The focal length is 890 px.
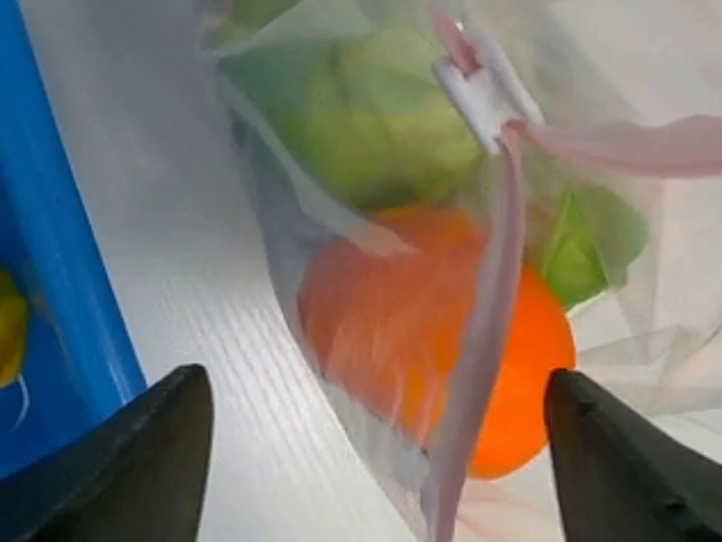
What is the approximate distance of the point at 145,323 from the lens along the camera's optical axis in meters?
0.377

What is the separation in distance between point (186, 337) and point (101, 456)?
285mm

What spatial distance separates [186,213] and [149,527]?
28.0 cm

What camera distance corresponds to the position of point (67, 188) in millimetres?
244

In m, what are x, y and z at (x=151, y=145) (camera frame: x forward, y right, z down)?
(0.367, -0.085, -0.051)

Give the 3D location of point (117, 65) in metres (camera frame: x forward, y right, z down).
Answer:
(0.358, -0.097, -0.082)

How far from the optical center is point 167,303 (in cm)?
37.9

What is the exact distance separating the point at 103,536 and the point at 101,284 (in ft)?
0.554

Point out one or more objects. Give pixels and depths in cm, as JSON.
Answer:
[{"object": "tray", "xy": [5, 149], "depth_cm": 23.5}, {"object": "zip-top bag", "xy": [714, 241], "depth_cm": 48.3}]

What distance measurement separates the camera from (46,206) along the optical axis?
0.240 metres

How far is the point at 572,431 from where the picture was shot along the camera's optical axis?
0.412 feet

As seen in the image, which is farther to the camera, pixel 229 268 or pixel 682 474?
pixel 229 268

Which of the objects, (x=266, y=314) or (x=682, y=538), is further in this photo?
(x=266, y=314)

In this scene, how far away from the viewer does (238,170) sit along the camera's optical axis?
1.250ft

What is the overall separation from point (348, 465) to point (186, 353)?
9.6 centimetres

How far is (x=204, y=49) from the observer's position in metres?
0.367

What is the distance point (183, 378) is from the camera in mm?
138
